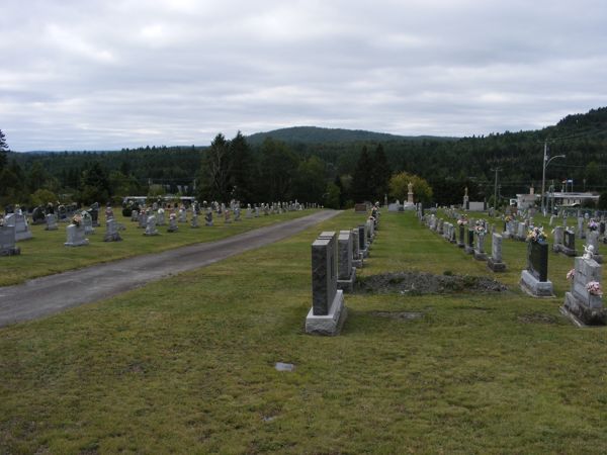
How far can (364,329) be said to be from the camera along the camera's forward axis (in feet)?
32.1

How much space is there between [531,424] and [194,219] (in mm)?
33272

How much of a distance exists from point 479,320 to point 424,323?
1.09m

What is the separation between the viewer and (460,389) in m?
6.61

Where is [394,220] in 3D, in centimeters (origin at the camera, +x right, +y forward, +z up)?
(827, 5038, 60)

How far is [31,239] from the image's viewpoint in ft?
87.5

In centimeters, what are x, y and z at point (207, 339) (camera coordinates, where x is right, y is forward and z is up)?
(-154, 888, -180)

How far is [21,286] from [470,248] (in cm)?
1704

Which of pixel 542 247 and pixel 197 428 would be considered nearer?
pixel 197 428

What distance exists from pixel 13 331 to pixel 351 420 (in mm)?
6513

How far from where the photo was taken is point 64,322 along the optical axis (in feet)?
32.5

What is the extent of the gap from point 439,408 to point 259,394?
6.74 feet

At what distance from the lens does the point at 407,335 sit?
30.3 feet

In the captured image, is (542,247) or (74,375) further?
(542,247)

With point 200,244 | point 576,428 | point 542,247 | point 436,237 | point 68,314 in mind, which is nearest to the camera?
point 576,428

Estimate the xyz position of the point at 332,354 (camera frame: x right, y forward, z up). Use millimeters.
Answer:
(423, 8086, -1862)

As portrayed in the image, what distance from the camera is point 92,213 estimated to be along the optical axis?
116 ft

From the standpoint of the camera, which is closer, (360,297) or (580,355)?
(580,355)

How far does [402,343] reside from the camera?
870cm

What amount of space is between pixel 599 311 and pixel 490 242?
64.4 ft

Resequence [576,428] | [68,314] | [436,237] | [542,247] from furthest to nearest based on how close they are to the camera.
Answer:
[436,237]
[542,247]
[68,314]
[576,428]

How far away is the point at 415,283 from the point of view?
13977 mm

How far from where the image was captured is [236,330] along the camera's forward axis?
31.0 feet
